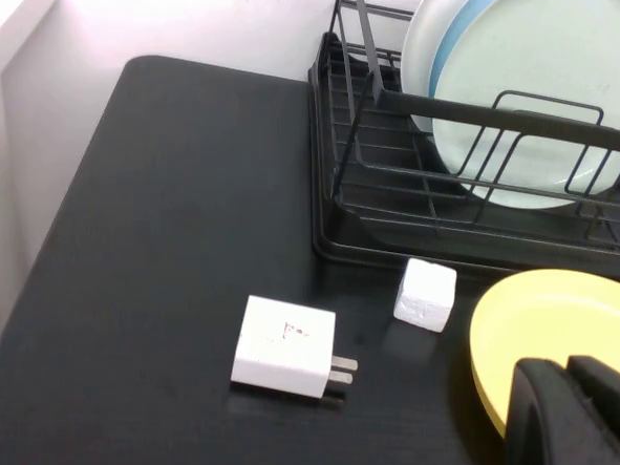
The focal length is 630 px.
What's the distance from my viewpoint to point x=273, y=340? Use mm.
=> Approx. 360 mm
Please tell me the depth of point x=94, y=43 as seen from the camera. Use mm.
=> Approx. 679 mm
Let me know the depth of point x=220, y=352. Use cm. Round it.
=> Approx. 38 cm
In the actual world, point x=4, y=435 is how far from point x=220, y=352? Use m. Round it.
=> Approx. 0.12 m
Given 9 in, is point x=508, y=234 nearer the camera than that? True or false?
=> False
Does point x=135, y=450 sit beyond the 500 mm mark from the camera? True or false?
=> False
